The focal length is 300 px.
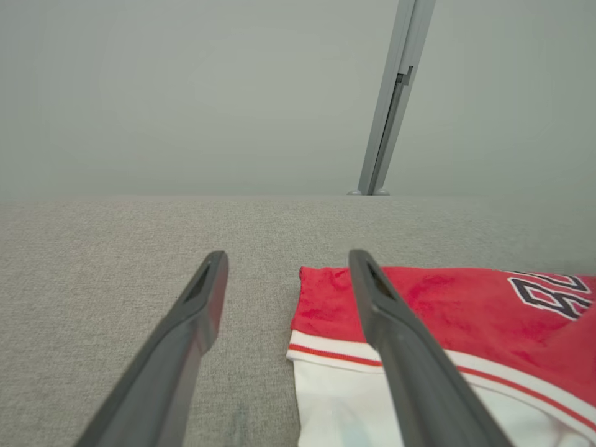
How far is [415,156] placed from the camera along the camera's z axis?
27.72 inches

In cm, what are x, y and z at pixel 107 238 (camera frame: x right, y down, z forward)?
(-17.2, 1.4, 27.0)

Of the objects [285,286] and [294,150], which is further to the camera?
[294,150]

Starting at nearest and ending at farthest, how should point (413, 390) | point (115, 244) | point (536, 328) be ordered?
point (413, 390), point (536, 328), point (115, 244)

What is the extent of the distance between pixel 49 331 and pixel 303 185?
559 millimetres

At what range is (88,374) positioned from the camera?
6.28 inches

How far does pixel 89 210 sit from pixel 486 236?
42.7 centimetres

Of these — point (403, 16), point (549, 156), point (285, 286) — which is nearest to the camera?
point (285, 286)

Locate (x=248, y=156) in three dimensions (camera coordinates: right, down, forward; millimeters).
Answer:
(-102, -137, 636)

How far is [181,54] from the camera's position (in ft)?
1.72

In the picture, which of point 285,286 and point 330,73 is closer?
point 285,286

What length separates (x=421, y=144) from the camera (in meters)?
0.69

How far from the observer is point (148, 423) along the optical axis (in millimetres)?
54

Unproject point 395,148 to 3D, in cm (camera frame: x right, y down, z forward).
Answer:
(21.7, -16.8, 68.6)

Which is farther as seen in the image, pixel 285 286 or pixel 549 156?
pixel 549 156

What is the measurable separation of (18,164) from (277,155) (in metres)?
0.50

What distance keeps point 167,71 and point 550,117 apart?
82.6 centimetres

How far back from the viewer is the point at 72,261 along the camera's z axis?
0.24 meters

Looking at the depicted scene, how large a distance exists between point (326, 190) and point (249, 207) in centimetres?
37.8

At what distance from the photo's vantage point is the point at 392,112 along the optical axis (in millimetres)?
645

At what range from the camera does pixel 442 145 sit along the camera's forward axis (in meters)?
0.70

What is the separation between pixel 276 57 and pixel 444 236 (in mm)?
432

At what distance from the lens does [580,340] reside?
0.16 m
